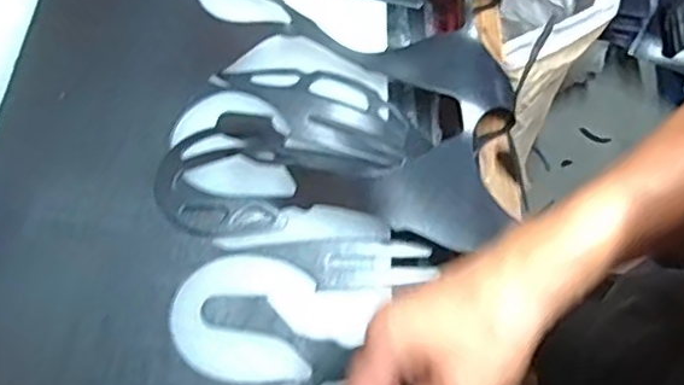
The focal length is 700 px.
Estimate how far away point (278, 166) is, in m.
0.54
